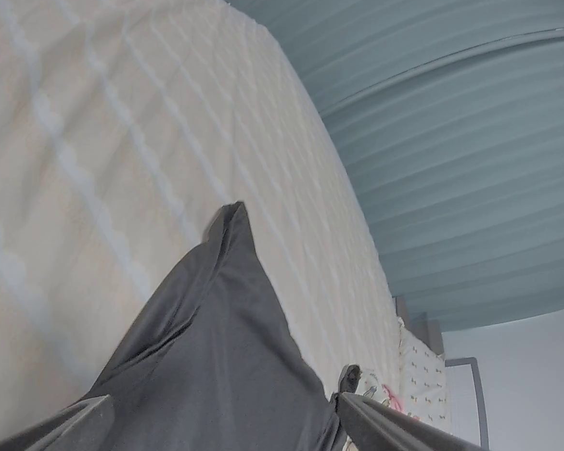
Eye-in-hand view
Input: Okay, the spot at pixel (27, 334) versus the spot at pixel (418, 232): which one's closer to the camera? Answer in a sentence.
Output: The spot at pixel (27, 334) is closer to the camera.
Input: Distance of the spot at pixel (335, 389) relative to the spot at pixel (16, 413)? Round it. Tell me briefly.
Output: Approximately 47 centimeters.
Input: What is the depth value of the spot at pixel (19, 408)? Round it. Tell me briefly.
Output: Estimated at 6 centimeters.
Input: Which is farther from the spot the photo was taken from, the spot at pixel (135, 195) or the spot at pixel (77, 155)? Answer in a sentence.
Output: The spot at pixel (135, 195), it's more distant.
